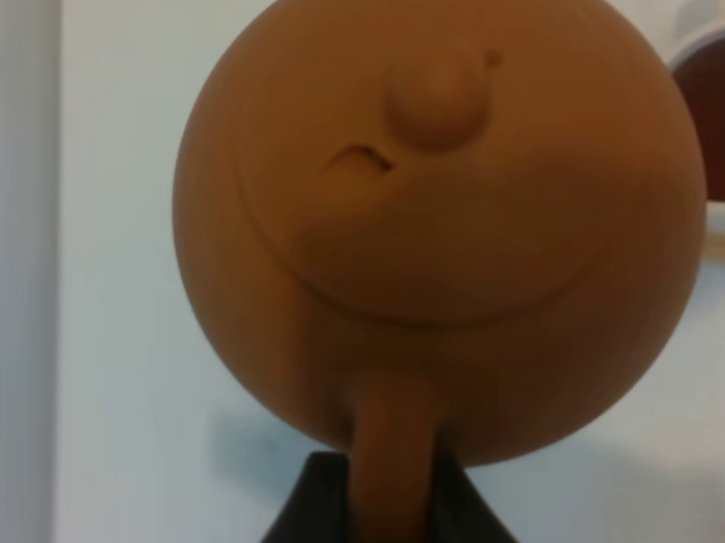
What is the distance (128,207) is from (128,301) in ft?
0.151

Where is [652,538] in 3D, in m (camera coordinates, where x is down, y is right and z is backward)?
(0.084, 0.091, -0.253)

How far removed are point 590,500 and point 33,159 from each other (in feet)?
1.103

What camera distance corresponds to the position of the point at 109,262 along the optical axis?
39.9 centimetres

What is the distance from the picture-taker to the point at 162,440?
1.212ft

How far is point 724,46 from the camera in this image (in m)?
0.218

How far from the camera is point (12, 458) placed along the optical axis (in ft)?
1.383

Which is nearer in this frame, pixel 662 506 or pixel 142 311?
pixel 662 506

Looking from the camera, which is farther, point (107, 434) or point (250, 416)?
point (107, 434)

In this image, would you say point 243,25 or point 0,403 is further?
point 0,403

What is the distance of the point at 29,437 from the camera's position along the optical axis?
42.4cm

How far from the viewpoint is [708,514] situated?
245 millimetres

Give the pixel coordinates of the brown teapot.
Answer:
[440,218]

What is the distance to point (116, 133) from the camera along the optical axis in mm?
403

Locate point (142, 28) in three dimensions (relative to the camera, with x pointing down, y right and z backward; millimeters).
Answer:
(-120, -108, -397)

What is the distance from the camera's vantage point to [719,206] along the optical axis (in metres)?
0.216

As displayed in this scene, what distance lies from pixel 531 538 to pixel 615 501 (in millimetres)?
33
